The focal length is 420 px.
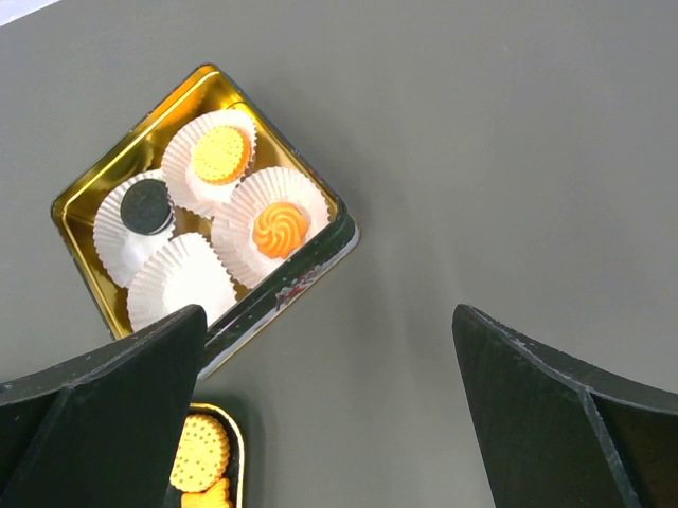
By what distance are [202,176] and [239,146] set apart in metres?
0.038

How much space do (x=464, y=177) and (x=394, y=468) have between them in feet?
0.647

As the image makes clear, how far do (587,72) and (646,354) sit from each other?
18.9 centimetres

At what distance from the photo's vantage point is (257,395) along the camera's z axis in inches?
11.47

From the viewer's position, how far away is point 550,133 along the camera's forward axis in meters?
0.279

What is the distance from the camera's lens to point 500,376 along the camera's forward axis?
0.352 feet

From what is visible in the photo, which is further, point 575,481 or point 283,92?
point 283,92

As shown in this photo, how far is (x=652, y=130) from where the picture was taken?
0.262 metres

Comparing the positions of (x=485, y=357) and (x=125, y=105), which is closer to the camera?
(x=485, y=357)

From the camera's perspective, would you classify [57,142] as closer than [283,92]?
No

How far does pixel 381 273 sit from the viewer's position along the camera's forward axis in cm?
28.8

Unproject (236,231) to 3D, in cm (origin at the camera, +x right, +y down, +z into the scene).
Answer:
(-7.5, -1.9, 30.5)

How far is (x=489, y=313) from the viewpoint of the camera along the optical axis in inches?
10.36

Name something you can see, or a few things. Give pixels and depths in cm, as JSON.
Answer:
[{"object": "black cookie", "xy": [146, 205], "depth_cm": 33.5}, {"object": "gold box", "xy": [74, 196], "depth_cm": 31.9}, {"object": "orange swirl", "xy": [280, 230], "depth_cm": 29.9}, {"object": "orange round", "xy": [219, 155], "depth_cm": 32.6}]

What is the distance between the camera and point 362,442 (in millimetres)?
265

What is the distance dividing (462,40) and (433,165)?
0.344ft

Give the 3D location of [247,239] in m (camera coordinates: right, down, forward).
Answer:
(-0.068, -0.013, 0.309)

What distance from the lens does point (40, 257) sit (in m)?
0.376
